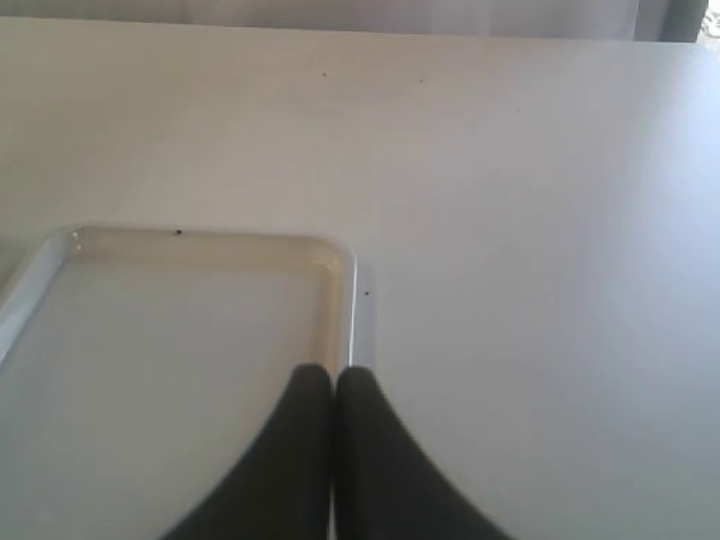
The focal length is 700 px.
Identify whichever of the surface at 355,492 and the surface at 284,80 lies farther from the camera.
Answer: surface at 284,80
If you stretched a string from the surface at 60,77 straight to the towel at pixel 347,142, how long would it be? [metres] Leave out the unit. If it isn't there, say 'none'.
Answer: none
How far would I have to move to get from the surface at 240,285 to the tray at pixel 42,295 in a straight line? [metres] Leave out the unit. If it isn't there, say 'none'.
Answer: 0.108
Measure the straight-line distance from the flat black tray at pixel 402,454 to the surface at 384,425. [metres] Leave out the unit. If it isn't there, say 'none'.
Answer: none
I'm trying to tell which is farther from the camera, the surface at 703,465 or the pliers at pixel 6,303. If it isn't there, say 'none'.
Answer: none
